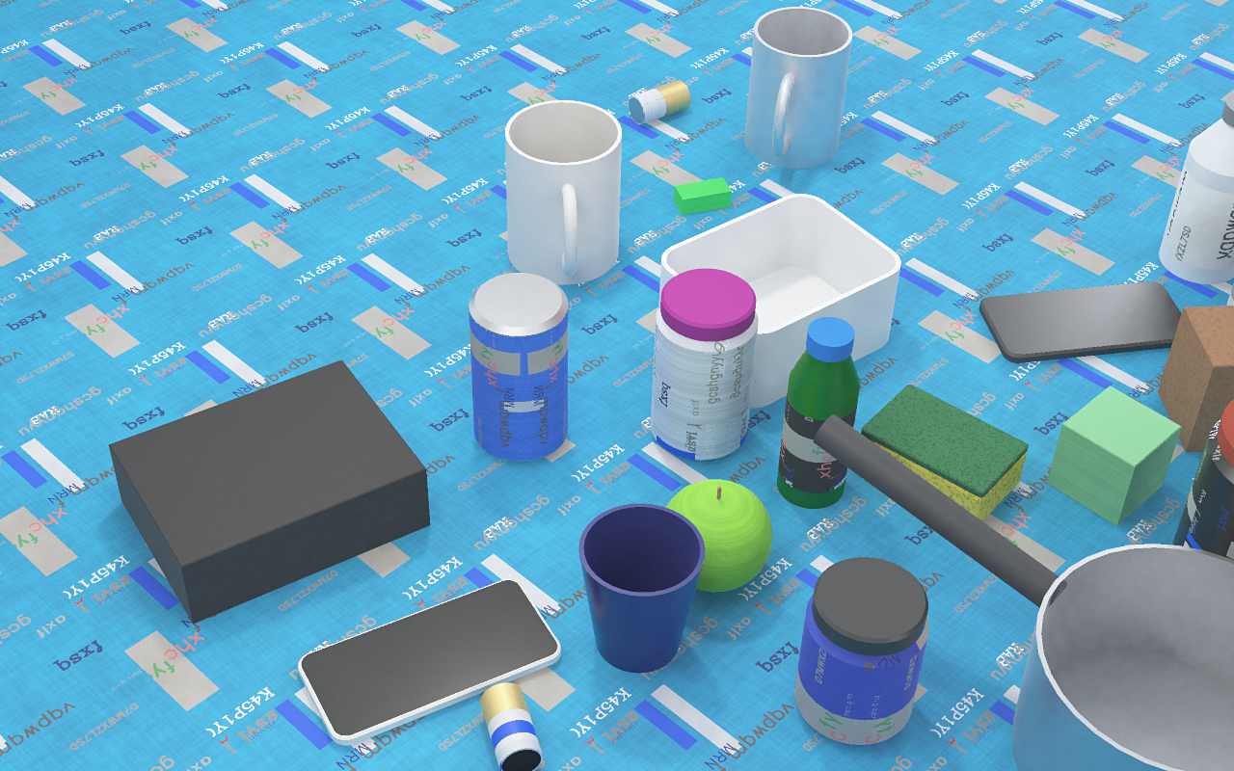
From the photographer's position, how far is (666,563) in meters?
1.087

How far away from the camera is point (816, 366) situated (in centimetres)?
111.9

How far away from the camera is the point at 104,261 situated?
1.375 meters

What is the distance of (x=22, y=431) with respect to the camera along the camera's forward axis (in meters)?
1.228

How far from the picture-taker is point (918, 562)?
45.43 inches

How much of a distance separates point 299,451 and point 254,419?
0.045 meters

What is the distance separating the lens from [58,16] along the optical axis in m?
1.655

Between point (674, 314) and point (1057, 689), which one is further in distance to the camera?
point (674, 314)

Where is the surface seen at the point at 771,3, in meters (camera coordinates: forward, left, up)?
(1.705, -0.151, 0.373)

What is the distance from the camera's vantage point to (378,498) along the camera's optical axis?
3.689 feet

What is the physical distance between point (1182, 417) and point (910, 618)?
1.189ft

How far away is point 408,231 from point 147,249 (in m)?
0.206

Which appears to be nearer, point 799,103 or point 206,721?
point 206,721

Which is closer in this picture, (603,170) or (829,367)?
(829,367)

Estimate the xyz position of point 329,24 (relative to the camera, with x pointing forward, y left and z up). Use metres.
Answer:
(1.656, 0.273, 0.342)

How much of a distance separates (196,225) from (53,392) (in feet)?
0.708

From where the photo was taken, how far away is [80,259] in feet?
4.515
